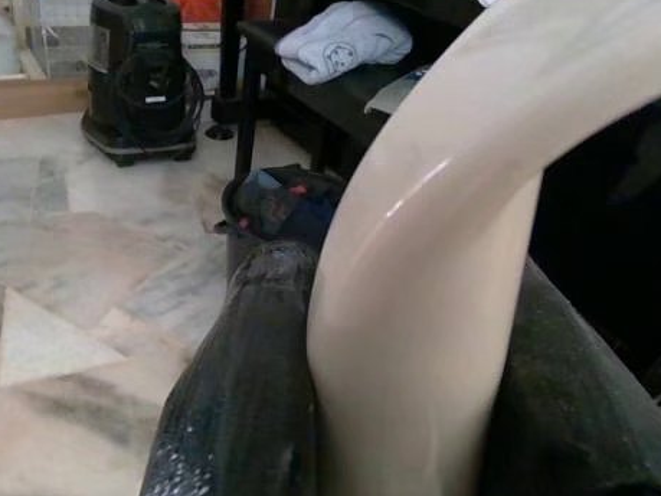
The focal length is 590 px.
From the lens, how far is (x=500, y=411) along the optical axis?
0.214ft

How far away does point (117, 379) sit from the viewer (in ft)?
3.21

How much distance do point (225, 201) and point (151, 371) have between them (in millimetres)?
327

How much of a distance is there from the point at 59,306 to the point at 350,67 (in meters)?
0.72

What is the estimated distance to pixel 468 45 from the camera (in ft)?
0.21

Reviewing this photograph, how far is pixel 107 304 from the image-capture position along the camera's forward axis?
1115 mm

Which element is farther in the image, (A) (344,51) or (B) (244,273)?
(A) (344,51)

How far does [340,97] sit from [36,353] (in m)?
0.71

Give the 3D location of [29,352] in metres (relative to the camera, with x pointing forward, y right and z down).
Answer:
(0.988, -0.530, 0.184)

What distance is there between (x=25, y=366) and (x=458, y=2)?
93.9cm

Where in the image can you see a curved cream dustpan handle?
[471,214]

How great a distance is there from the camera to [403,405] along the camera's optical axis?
0.200 ft

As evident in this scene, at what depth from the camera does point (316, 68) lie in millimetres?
1072

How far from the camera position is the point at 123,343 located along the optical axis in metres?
1.04

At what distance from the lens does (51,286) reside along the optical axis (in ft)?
3.69

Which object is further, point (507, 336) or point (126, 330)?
point (126, 330)

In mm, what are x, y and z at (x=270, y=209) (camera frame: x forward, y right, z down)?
(995, -104, -67)

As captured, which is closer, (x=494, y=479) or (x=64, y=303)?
(x=494, y=479)
